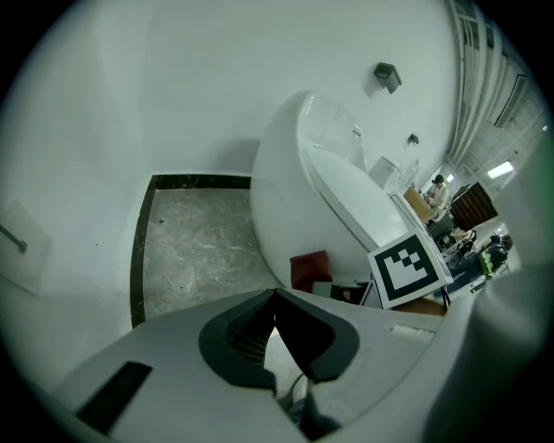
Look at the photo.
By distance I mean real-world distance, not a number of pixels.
- straight-line distance the spot at (198, 157) to the spot at (205, 171): 89 millimeters
- distance camera to the spot at (200, 201): 620 millimeters
- straight-line distance the spot at (195, 286) to the spot at (374, 157): 1613 millimeters
